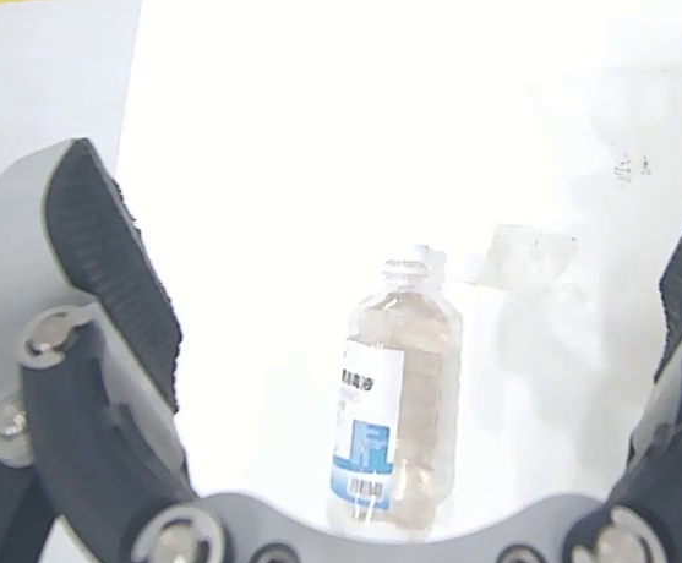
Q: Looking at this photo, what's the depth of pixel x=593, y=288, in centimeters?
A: 38.4 centimeters or so.
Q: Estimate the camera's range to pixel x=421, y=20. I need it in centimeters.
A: Estimated at 42.1 centimeters.
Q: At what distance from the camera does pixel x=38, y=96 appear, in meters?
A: Around 1.303 meters.
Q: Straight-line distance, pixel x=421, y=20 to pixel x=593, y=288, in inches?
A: Around 9.2 inches, point to point.
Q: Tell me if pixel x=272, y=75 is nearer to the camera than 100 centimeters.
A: Yep.
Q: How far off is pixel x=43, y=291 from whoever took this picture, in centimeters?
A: Pixel x=43, y=291 sits about 9.1 centimeters away.
